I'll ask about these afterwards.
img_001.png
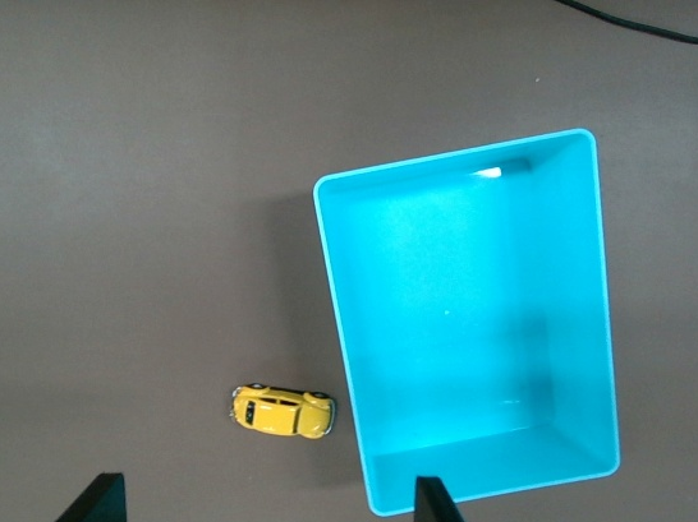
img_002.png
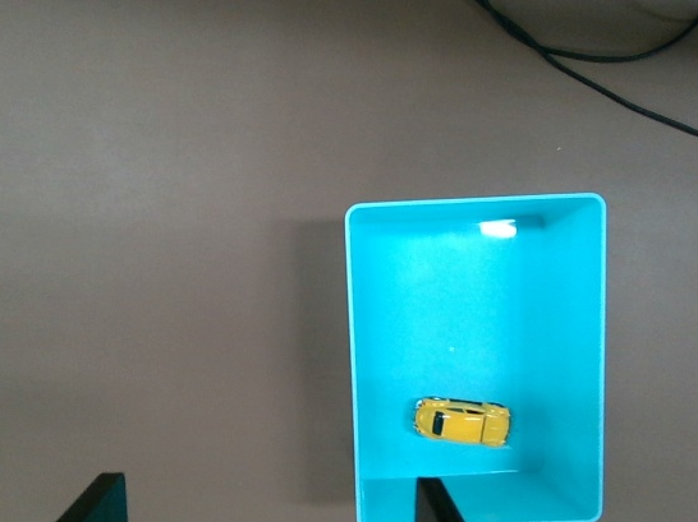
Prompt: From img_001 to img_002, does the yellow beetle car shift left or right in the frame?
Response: Right

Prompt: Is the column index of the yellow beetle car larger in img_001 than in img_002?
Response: No

